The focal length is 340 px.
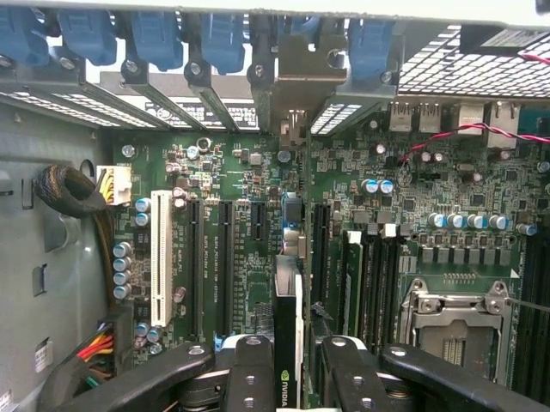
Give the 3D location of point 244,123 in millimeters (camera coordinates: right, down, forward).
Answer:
(-18, -52, 201)

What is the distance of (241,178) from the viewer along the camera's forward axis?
8.64 inches

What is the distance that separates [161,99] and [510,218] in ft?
0.741

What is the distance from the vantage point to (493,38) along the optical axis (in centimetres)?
8.1

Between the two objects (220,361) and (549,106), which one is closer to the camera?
(220,361)

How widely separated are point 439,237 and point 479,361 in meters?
0.092

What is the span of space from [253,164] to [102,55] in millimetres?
126

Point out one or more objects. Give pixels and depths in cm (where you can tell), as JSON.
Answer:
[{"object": "gpu", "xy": [286, 330]}, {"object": "motherboard", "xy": [430, 171], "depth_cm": 21.8}]

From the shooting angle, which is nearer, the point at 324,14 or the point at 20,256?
the point at 324,14

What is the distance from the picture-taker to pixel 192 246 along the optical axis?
0.221 metres

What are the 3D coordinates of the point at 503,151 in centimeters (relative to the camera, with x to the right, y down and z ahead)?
(14.5, -3.7, 21.2)

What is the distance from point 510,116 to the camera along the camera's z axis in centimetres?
18.8

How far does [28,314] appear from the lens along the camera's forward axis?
157 mm

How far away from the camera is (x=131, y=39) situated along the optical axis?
0.102m

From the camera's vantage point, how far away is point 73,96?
0.127m

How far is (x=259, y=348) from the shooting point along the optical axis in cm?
10.3

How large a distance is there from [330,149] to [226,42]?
0.438 feet

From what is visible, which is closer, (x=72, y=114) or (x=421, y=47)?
(x=421, y=47)
